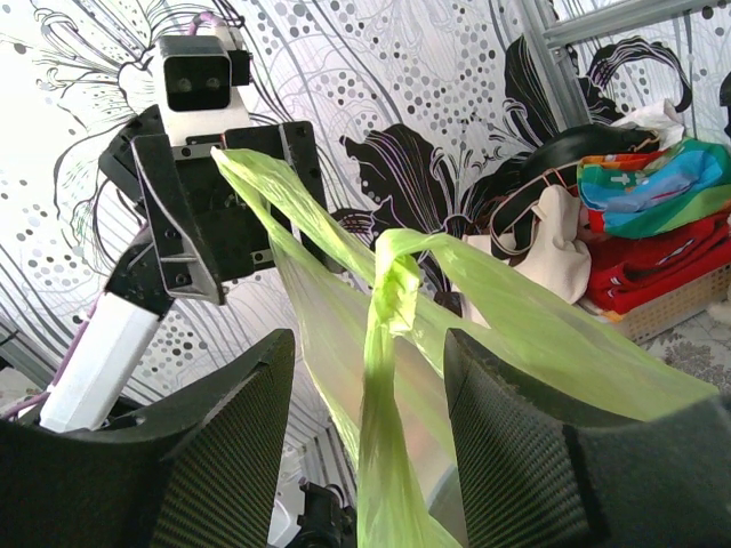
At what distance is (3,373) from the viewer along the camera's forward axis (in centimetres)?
76.7

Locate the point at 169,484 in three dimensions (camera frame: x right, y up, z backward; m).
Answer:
(-0.026, -0.027, -0.058)

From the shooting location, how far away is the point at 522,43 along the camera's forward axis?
2.690 feet

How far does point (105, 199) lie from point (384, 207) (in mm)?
473

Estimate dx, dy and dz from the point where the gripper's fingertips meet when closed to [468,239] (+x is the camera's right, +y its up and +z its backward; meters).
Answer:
(0.202, 0.100, -0.735)

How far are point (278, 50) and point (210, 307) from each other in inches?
17.87

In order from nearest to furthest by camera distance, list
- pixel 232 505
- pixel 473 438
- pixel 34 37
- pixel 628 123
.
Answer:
pixel 232 505
pixel 473 438
pixel 34 37
pixel 628 123

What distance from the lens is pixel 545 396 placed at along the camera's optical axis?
85 mm

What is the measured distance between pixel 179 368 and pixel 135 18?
22.83 inches

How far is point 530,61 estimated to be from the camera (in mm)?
836

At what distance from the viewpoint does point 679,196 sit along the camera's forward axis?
2.093 feet

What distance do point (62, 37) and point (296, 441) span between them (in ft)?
2.69

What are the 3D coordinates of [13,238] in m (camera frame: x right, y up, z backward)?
(-0.552, 0.066, -0.683)

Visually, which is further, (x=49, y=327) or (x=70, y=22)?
(x=49, y=327)

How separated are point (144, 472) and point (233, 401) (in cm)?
3.4

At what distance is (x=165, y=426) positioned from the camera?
0.07 m

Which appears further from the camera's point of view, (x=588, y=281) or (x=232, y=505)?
(x=588, y=281)

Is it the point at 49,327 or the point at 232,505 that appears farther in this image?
the point at 49,327

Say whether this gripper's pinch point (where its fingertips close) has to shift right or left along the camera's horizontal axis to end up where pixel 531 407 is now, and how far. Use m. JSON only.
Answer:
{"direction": "right", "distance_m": 0.030}

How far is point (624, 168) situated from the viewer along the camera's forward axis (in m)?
0.70

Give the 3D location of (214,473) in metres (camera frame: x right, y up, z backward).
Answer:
(-0.025, -0.032, -0.073)

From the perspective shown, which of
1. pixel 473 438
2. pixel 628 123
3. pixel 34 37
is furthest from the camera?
pixel 628 123

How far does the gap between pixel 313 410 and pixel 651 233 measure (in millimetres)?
701

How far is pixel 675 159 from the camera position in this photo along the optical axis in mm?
665

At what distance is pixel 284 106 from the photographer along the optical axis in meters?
0.74

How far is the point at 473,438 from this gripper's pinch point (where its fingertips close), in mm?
55

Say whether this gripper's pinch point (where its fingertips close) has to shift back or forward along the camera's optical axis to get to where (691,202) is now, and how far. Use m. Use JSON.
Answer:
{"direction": "forward", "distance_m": 0.479}
